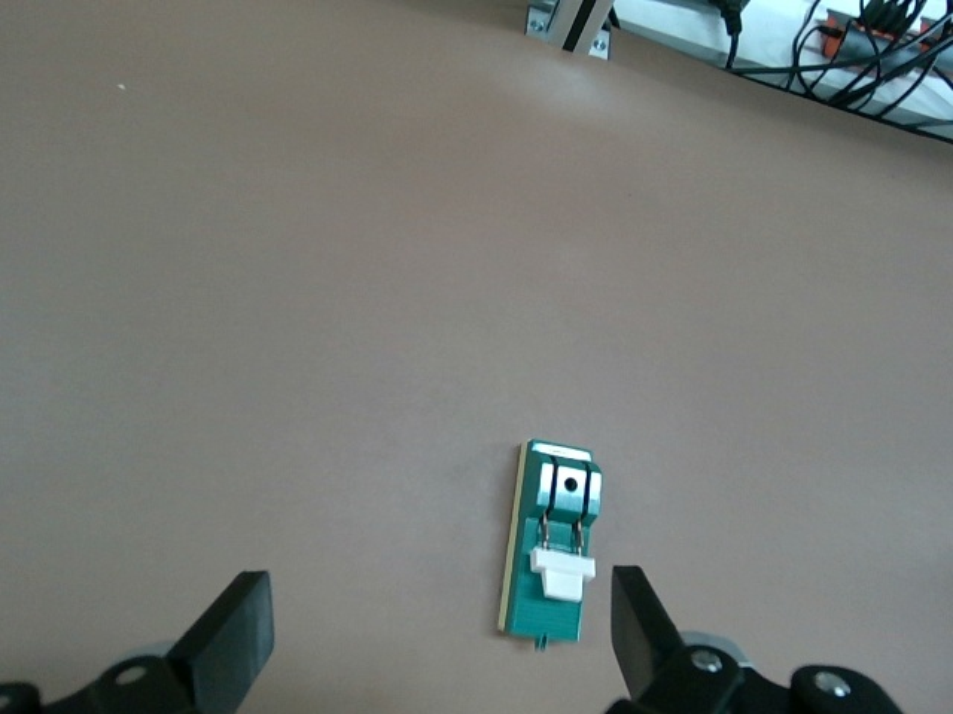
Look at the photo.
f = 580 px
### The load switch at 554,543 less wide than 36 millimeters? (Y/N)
N.

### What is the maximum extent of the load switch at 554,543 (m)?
Judging from the image, the load switch at 554,543 is about 0.120 meters long.

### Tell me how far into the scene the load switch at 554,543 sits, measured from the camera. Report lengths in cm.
The camera is separated from the load switch at 554,543 by 34.6 centimeters.

